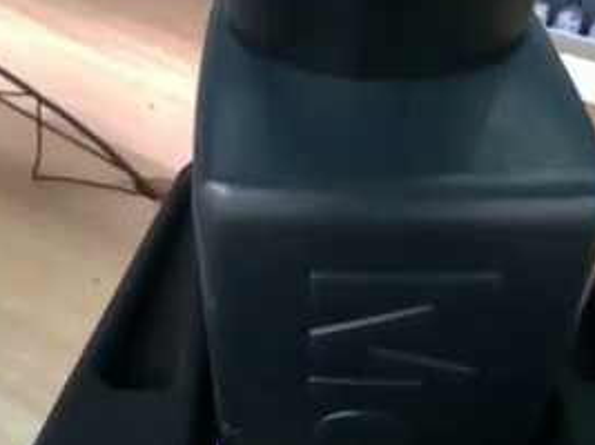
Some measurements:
the spot at pixel (232, 290) to the bottle @ (397, 243) straight line	0.015 metres
distance from the spot at pixel (34, 310) to the spot at pixel (219, 132)	0.355 metres
larger camera distance the spot at pixel (511, 366) or the spot at pixel (34, 310)	the spot at pixel (34, 310)
measured depth of the bottle @ (397, 243)	0.059 metres
closer one (the spot at pixel (232, 290), the spot at pixel (21, 241))	the spot at pixel (232, 290)
viewer distance to the spot at pixel (219, 132)	0.062 metres
